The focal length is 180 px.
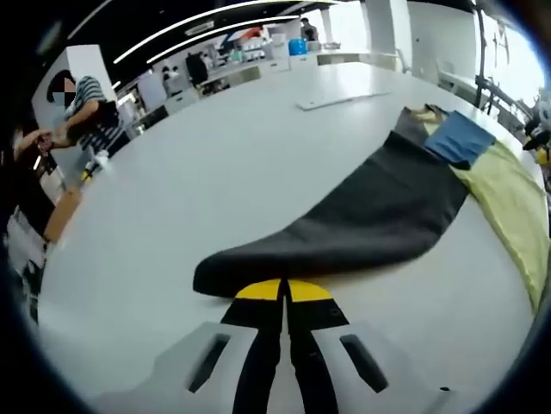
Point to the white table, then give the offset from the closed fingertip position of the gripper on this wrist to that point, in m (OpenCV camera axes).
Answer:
(215,172), offset (-0.098, -0.098, 0.135)

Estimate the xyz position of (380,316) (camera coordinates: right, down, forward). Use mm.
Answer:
(72, 84, 103)

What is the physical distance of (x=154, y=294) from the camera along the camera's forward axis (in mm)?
144

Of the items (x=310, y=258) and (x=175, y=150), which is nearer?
(x=310, y=258)

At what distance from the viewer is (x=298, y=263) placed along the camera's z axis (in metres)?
0.13

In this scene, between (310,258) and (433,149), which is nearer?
(310,258)

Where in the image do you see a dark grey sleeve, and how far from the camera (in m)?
(361, 216), 0.159 m

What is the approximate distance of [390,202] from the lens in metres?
0.16

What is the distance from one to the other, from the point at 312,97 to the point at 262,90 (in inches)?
9.76

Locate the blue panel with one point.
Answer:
(461, 137)

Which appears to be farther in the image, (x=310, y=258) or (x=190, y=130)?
(x=190, y=130)

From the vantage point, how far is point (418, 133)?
0.22 metres

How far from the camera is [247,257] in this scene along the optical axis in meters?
0.12

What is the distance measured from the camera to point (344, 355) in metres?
0.04

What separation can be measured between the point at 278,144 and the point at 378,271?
224mm

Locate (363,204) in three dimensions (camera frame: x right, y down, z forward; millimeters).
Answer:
(79, 1, 167)

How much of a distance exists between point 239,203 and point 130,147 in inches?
31.73

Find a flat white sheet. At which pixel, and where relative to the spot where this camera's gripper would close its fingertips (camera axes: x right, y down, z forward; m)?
[335,101], offset (0.122, -0.284, 0.236)

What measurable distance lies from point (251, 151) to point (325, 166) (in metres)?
0.12

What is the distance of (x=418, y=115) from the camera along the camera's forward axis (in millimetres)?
272

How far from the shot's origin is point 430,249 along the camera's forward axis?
4.83 inches
